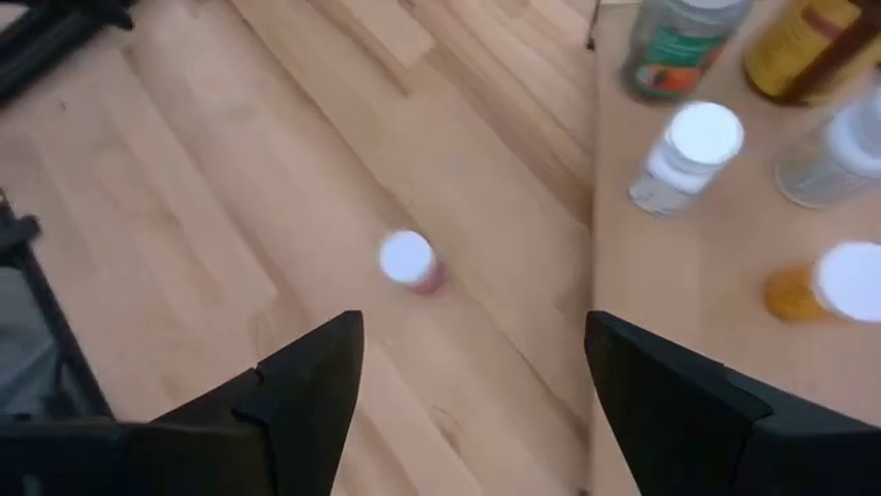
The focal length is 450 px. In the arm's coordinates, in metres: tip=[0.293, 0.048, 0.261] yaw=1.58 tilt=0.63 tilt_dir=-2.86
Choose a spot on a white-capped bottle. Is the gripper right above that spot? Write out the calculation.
White-capped bottle: pixel (698, 145)
Going straight down, the gripper lands at: (513, 353)
Offset right in the picture ≈ 0.115 m
Offset up in the picture ≈ 0.114 m
Picture right, in the arm's axes = (cos(yaw), sin(yaw)) = (cos(1.58), sin(1.58)) = (-0.009, 1.000)
Picture up, in the arm's axes = (-sin(yaw), cos(yaw)) = (-1.000, -0.009)
Move = offset right × picture right + offset up × picture up = 0.115 × (-0.009, 1.000) + 0.114 × (-1.000, -0.009) = (-0.115, 0.114) m
Goal = tip + move = (0.293, 0.048) + (-0.115, 0.114) = (0.178, 0.162) m
Length of the move = √((-0.115)² + 0.114²) = 0.162 m
Lined up (within 0.02 m)? 0.162 ≥ 0.02, so no
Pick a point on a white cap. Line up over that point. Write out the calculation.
White cap: pixel (848, 266)
Going straight down, the gripper lands at: (513, 353)
Offset right in the picture ≈ 0.189 m
Offset up in the picture ≈ 0.043 m
Picture right, in the arm's axes = (cos(yaw), sin(yaw)) = (cos(1.58), sin(1.58)) = (-0.009, 1.000)
Picture up, in the arm's axes = (-sin(yaw), cos(yaw)) = (-1.000, -0.009)
Move = offset right × picture right + offset up × picture up = 0.189 × (-0.009, 1.000) + 0.043 × (-1.000, -0.009) = (-0.045, 0.189) m
Goal = tip + move = (0.293, 0.048) + (-0.045, 0.189) = (0.248, 0.237) m
Length of the move = √((-0.045)² + 0.189²) = 0.194 m
Lined up already (within 0.02 m)? 0.194 ≥ 0.02, so no
